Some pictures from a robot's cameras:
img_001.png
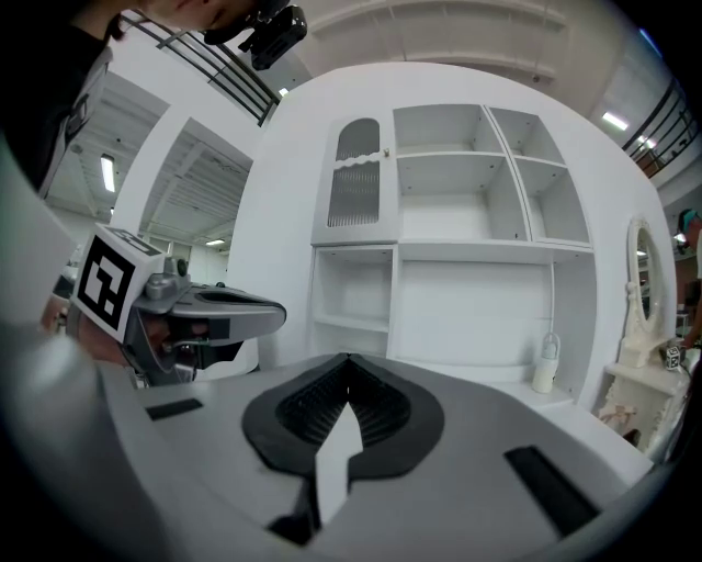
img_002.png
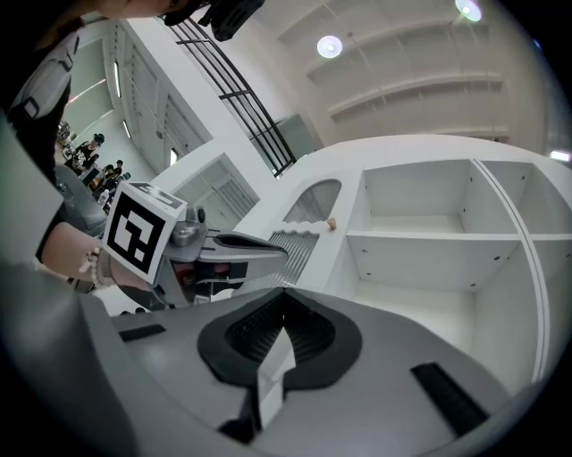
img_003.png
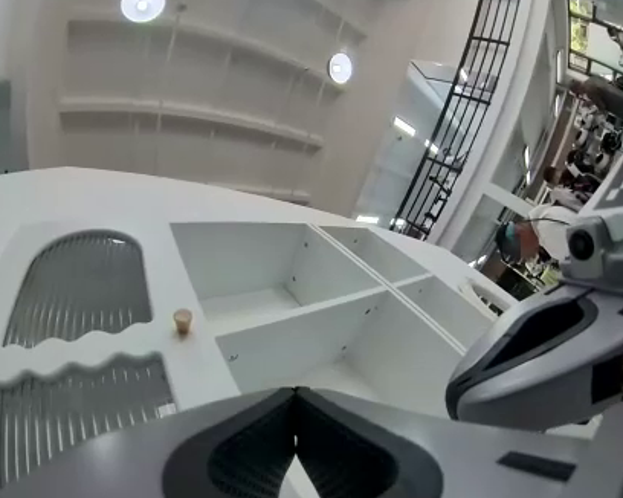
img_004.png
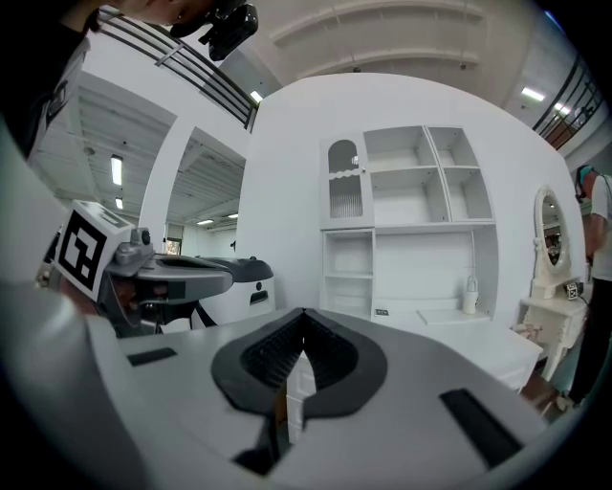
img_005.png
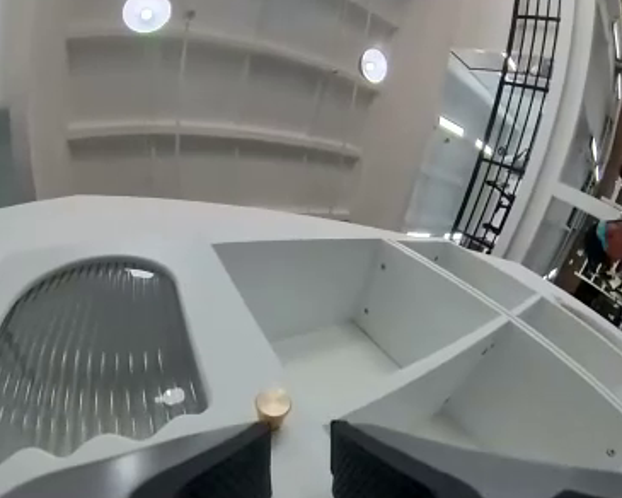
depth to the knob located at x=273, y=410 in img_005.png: 12 centimeters.
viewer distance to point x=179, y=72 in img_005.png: 327 centimeters.
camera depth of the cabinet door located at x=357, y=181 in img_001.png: 54 centimeters.
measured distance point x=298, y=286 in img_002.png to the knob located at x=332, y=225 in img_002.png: 16 centimeters.
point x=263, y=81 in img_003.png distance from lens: 390 centimeters.
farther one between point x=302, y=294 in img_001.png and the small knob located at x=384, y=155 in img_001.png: Point x=302, y=294 in img_001.png.
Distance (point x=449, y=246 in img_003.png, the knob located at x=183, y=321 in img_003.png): 445 centimeters.
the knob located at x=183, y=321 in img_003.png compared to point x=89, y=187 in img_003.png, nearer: The knob located at x=183, y=321 in img_003.png.
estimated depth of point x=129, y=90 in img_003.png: 266 centimeters.
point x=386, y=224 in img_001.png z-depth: 48 centimeters.
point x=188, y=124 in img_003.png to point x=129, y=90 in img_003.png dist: 114 centimeters.
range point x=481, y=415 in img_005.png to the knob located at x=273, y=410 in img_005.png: 47 centimeters.
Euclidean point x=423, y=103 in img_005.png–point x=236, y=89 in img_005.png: 337 centimeters.
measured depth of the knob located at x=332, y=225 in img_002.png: 30 centimeters.
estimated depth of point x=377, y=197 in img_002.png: 49 centimeters.
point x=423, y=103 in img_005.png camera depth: 457 centimeters.
